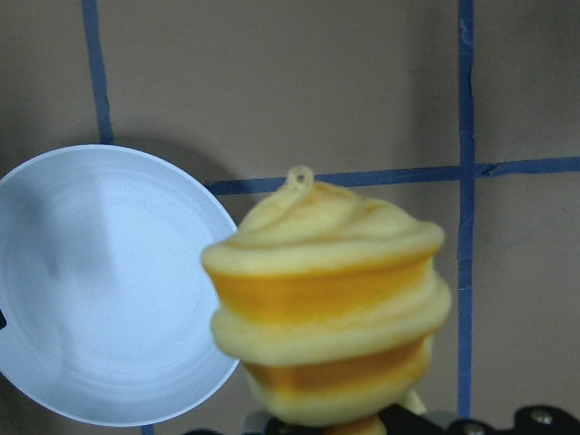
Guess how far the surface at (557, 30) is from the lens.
301 mm
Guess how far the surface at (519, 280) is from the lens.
332 mm
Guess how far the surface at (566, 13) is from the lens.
299 mm
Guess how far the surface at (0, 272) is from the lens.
321 mm
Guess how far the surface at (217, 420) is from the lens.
355 mm
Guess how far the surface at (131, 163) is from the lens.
301 mm
